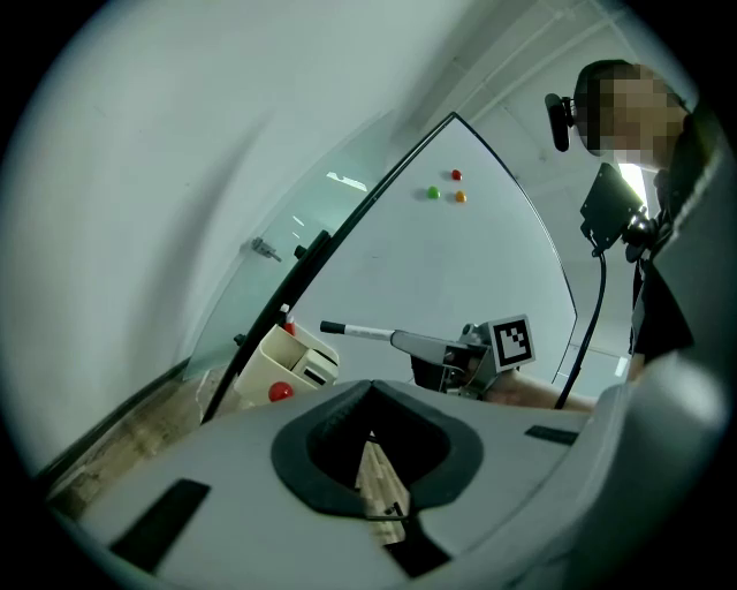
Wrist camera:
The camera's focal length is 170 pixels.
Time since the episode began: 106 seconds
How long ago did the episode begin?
106 seconds ago
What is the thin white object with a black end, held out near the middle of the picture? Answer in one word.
Marker
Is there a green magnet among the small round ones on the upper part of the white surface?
Yes, there is.
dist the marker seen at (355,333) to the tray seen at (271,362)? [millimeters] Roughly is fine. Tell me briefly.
It's about 121 millimetres.
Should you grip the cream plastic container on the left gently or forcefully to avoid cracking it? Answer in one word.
Gently
